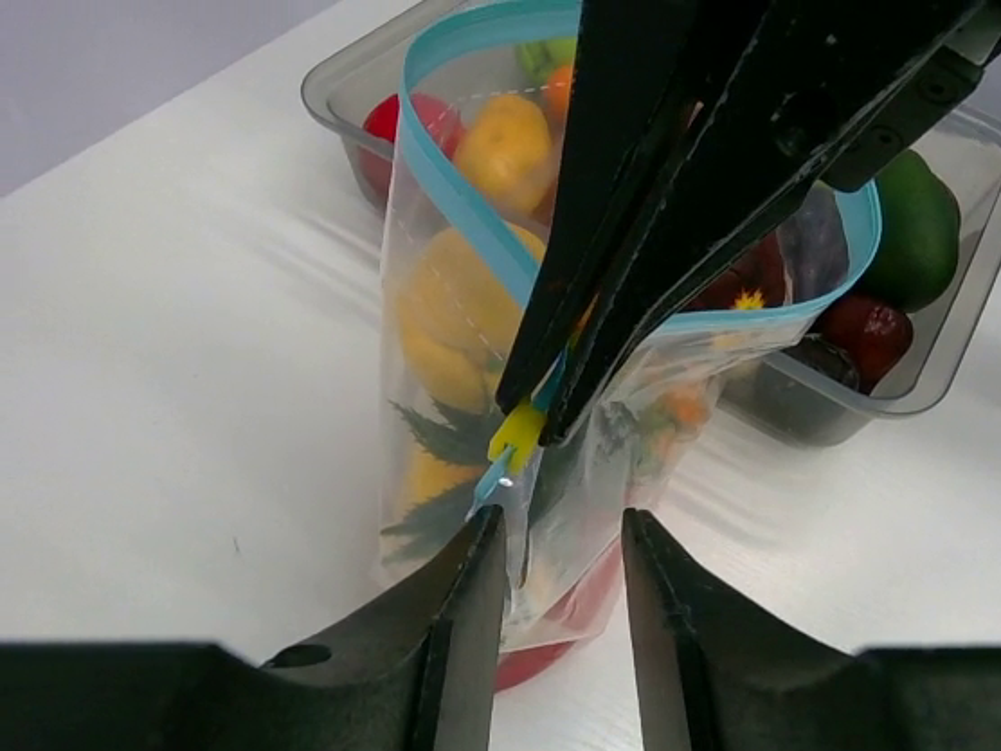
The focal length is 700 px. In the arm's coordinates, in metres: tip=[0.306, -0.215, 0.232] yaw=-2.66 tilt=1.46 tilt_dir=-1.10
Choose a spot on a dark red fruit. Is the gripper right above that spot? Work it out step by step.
Dark red fruit: at (861, 325)
Where the gripper would land: (531, 740)
Error right in the image ≈ 0.185 m
Error up in the image ≈ 0.224 m
Image right, in the arm's axes = (cos(yaw), sin(yaw)) = (cos(-2.66), sin(-2.66)) = (-0.886, -0.463)
Image up, in the arm's axes = (-sin(yaw), cos(yaw)) = (0.463, -0.886)
Move = error right · image right + error up · image up = 0.185 · (-0.886, -0.463) + 0.224 · (0.463, -0.886) = (-0.060, -0.284) m
Goal = tip + move = (0.306, -0.215) + (-0.060, -0.284) = (0.246, -0.499) m
Length of the move = √((-0.060)² + (-0.284)²) = 0.290 m
Lined up (within 0.02 m)? 0.290 ≥ 0.02, so no
